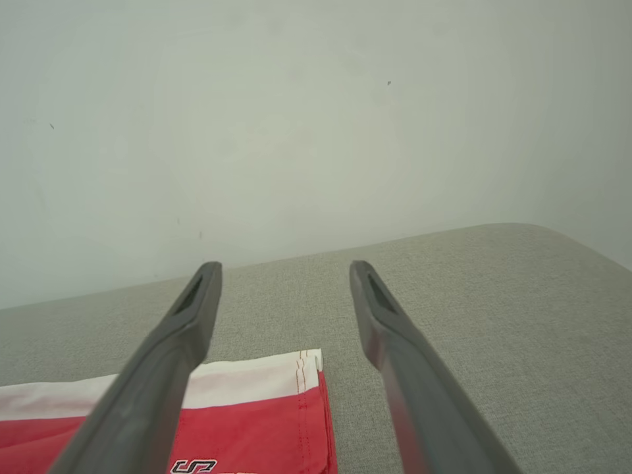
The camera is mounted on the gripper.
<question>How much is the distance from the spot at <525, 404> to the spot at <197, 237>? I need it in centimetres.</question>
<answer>That's roughly 53.3 centimetres.</answer>
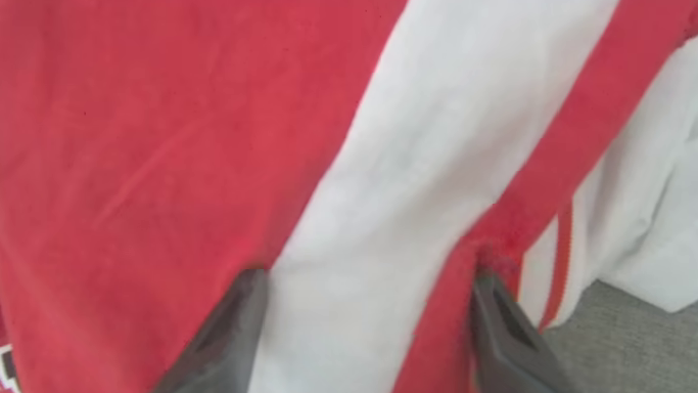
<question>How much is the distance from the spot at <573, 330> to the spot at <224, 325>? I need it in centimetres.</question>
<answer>That's roughly 9.5 centimetres.</answer>
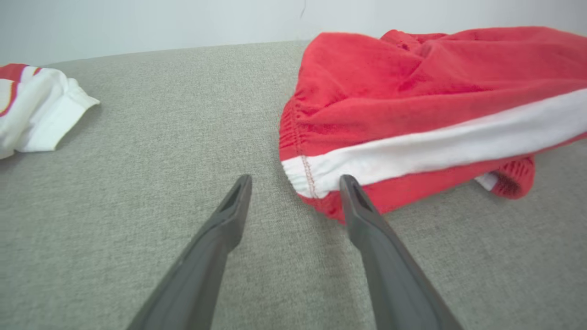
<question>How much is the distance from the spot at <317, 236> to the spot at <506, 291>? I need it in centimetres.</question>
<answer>That's roughly 10.1 centimetres.</answer>
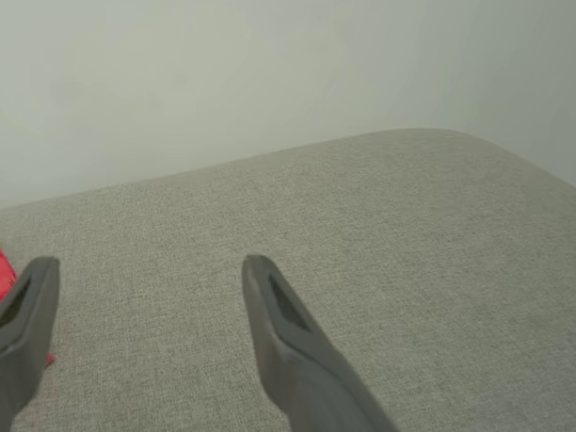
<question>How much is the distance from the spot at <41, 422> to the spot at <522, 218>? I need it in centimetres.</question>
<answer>That's roughly 29.8 centimetres.</answer>
